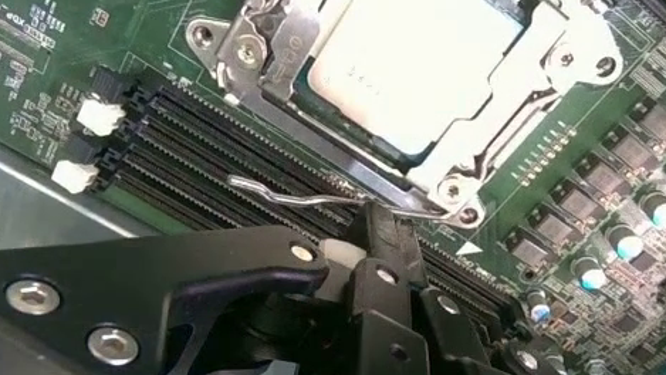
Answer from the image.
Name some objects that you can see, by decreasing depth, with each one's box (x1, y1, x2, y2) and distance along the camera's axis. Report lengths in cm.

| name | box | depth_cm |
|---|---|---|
| cylindrical capacitor | [527, 290, 551, 324] | 18.9 |
| cylindrical capacitor | [572, 257, 608, 291] | 18.1 |
| cylindrical capacitor | [606, 224, 645, 261] | 17.4 |

